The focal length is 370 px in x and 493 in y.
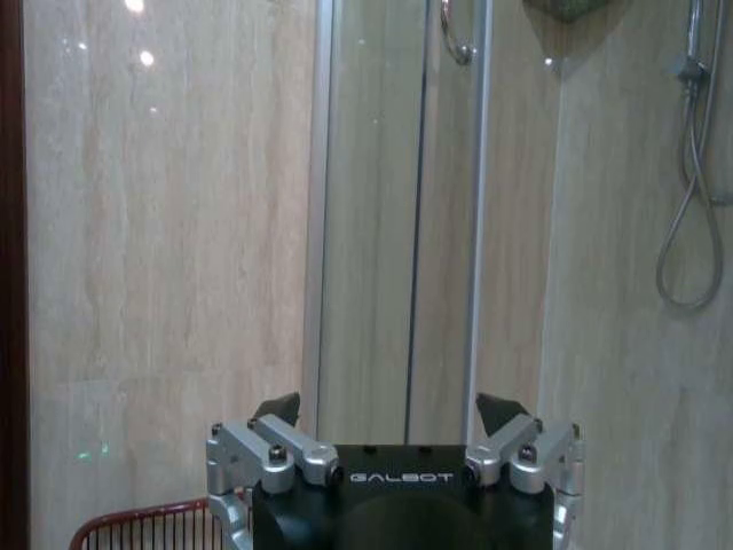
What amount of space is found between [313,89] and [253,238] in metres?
0.291

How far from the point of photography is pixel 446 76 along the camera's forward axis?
1.702 feet

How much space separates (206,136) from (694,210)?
1.160m

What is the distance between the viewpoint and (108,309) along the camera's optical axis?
0.704 metres

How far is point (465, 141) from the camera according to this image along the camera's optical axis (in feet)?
1.650

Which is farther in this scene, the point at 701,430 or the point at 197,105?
the point at 701,430

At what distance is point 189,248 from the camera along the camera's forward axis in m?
0.761

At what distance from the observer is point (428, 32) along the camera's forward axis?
0.532 meters

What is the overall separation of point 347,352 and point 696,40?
3.347ft

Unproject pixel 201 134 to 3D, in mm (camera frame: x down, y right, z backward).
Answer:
(-219, -336, -758)

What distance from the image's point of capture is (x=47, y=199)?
0.655 m

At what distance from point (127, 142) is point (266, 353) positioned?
413 mm

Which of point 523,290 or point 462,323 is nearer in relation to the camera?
point 462,323

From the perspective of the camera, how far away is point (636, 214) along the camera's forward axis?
1041mm

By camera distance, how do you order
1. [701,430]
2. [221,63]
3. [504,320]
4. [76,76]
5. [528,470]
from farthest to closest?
[504,320] > [701,430] > [221,63] > [76,76] > [528,470]

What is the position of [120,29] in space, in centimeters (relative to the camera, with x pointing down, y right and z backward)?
(-34.3, -45.1, -68.8)

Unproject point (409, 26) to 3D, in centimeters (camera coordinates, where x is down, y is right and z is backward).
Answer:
(-28.9, 6.6, -57.1)

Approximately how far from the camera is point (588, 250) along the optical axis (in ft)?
3.800

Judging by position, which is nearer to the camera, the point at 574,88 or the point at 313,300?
the point at 313,300

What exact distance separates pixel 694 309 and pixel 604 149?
417mm

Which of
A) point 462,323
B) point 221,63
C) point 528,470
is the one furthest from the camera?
point 221,63

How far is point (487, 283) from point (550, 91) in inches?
21.16

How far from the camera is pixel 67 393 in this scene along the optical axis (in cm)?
68.4
